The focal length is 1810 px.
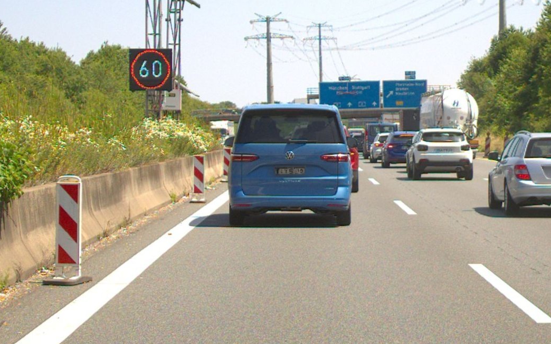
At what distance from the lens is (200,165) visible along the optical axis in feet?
139

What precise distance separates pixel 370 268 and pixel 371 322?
5170 millimetres

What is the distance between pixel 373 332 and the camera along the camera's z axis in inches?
528

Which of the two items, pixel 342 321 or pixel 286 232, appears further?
pixel 286 232

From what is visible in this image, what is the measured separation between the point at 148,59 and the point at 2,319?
111 feet

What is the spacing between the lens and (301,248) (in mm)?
22407

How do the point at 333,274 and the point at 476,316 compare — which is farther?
the point at 333,274

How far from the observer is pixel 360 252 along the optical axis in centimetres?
2151

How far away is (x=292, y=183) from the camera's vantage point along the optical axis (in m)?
27.0

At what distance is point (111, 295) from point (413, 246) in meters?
7.39

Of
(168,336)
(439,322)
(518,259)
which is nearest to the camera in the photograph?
(168,336)

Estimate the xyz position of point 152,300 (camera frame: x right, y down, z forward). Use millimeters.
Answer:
(-1067, 1108, 15702)

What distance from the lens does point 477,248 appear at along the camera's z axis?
22.3m

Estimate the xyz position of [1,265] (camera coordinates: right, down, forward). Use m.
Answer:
(-2.45, 0.83, 16.23)

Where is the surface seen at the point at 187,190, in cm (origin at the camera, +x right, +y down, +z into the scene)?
(-177, 37, 3653)

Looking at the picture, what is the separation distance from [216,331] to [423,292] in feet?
12.6

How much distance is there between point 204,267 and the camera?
62.9 ft

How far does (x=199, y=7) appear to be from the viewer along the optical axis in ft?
173

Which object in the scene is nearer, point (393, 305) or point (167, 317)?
point (167, 317)

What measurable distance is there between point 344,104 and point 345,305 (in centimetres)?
1241

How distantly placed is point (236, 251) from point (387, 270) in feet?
11.3

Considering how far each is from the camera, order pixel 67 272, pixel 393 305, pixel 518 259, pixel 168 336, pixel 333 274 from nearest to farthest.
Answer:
1. pixel 168 336
2. pixel 393 305
3. pixel 67 272
4. pixel 333 274
5. pixel 518 259

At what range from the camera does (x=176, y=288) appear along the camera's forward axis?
1684cm
